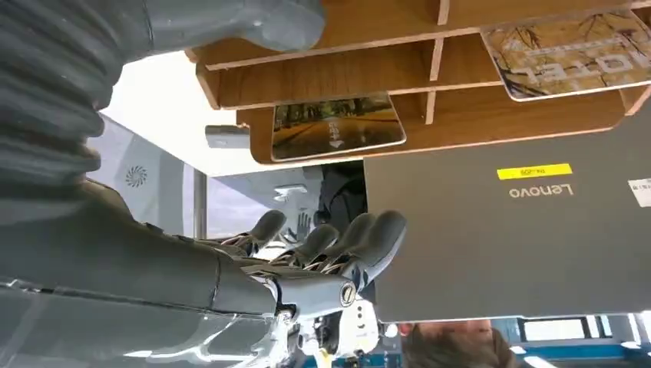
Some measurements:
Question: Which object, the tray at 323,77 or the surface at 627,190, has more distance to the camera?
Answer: surface at 627,190

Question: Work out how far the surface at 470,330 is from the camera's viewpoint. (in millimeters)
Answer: 586

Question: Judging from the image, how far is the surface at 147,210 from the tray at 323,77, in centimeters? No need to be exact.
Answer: 135

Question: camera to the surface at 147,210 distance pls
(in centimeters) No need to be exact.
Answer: 130

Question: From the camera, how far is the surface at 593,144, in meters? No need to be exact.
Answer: 0.34

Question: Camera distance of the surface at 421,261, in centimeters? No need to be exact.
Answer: 32

